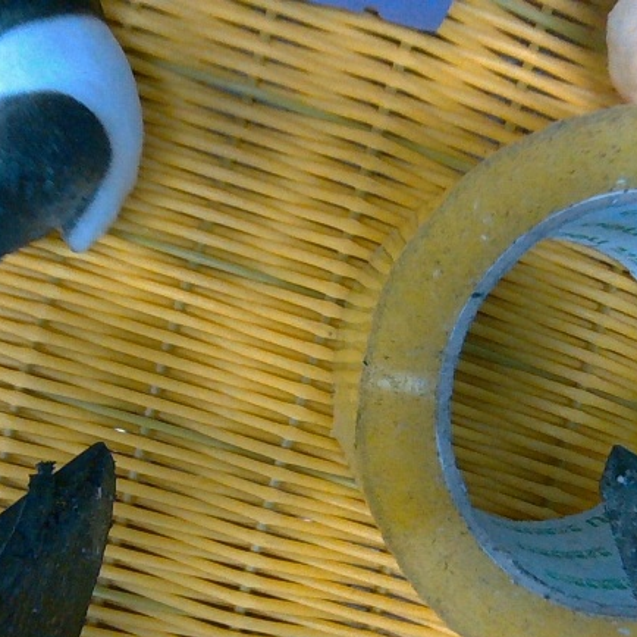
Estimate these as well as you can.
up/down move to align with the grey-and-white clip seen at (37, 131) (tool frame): 5.0 centimeters up.
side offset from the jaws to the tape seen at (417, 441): 1.1 centimeters right.
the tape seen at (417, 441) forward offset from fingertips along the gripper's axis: 0.5 centimeters.
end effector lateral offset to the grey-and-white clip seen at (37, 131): 5.9 centimeters left.
